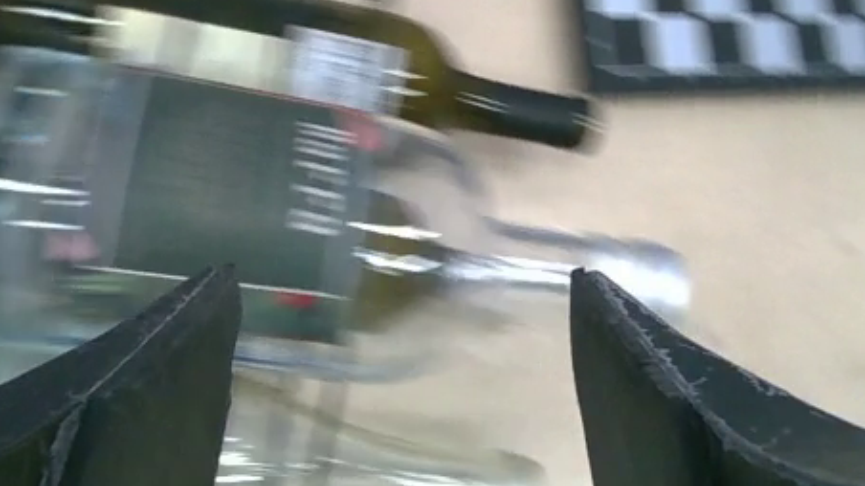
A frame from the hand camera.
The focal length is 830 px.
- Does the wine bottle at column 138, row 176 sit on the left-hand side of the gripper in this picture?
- Yes.
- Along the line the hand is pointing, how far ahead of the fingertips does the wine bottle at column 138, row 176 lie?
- Roughly 6.7 cm ahead of the tips.
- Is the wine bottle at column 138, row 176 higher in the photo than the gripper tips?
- Yes.
